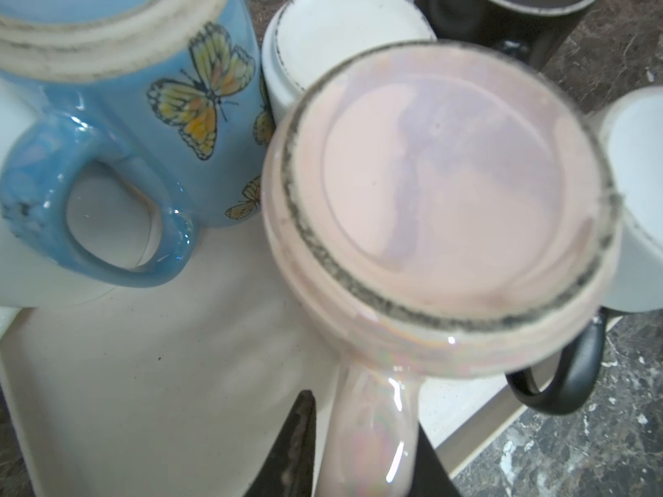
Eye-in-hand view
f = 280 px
depth to the spot at (140, 63) (mm): 81
3D dist the spot at (640, 249) to the spot at (70, 37) (mm): 167
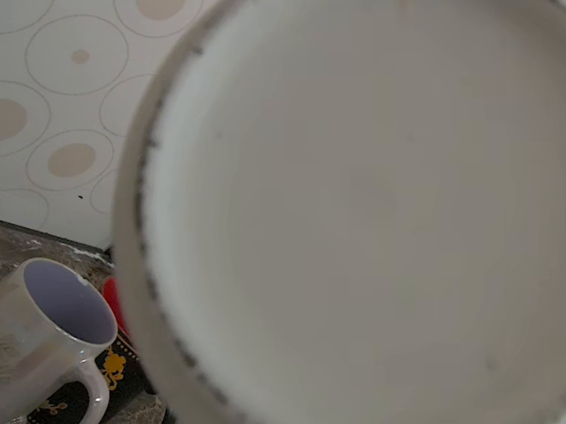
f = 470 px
depth to the spot at (134, 232) (mm): 63
3D dist the spot at (49, 153) to the spot at (77, 320) (mm): 299
